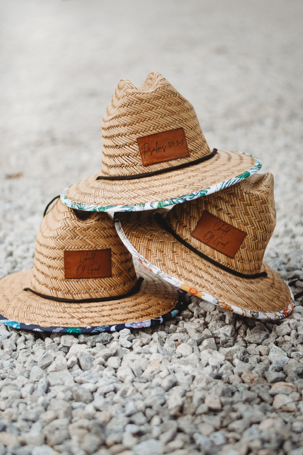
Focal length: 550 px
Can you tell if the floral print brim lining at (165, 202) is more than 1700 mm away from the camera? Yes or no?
no
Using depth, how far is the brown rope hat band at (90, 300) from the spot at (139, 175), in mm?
233 mm
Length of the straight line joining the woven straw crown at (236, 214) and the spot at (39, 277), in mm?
370 mm
